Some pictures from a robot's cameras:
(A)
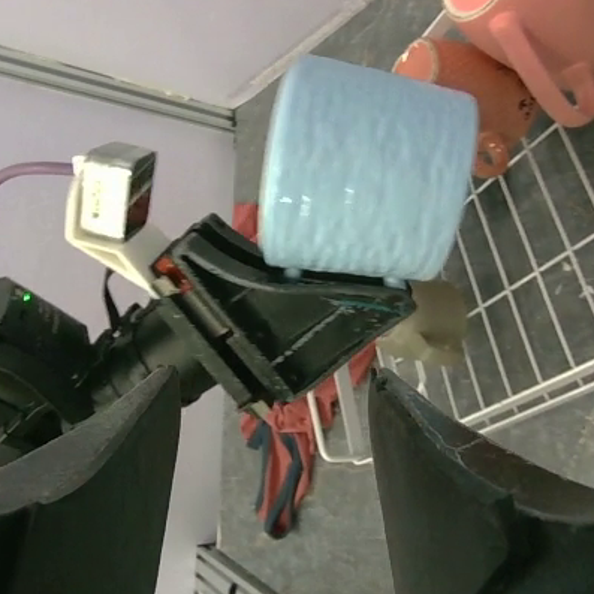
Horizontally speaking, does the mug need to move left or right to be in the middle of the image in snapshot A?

left

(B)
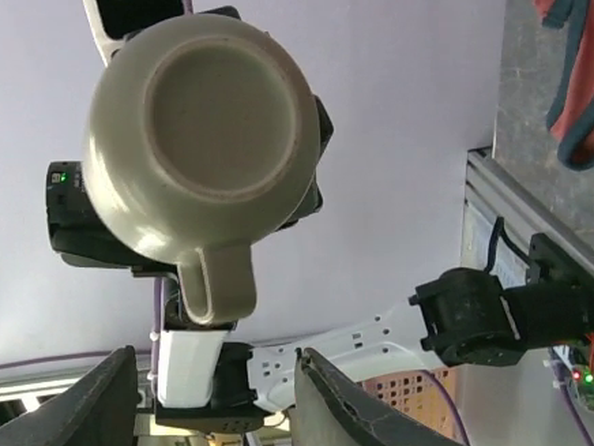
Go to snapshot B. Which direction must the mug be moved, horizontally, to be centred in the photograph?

right

